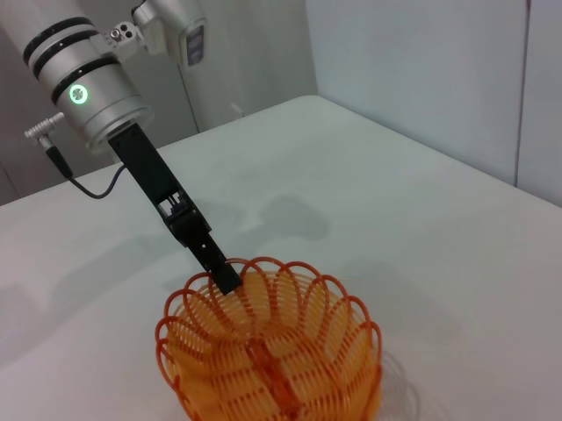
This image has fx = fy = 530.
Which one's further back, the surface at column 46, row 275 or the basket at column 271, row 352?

The surface at column 46, row 275.

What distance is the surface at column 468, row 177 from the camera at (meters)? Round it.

0.59m.

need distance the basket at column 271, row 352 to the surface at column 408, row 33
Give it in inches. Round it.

17in.

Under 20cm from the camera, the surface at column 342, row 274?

No.

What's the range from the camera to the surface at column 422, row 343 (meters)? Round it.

0.41m.

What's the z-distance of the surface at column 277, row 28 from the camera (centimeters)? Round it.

115cm.

